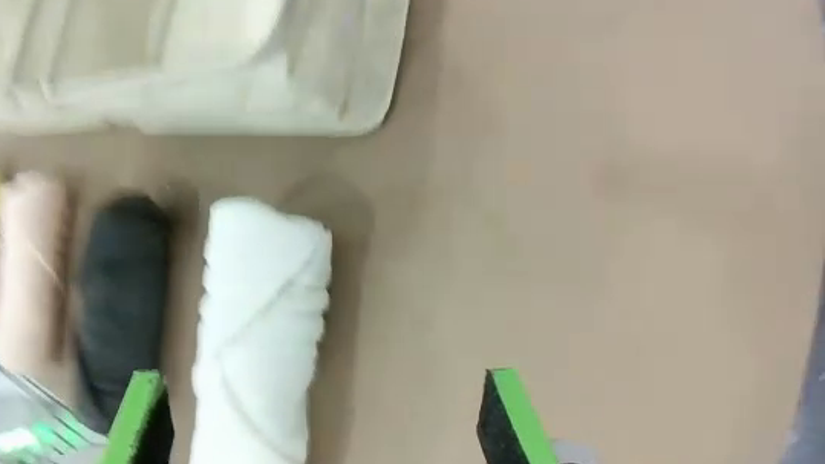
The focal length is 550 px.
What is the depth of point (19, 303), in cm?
52.2
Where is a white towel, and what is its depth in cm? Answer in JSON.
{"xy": [256, 349], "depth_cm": 34.3}
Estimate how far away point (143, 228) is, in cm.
43.3
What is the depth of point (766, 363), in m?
0.246
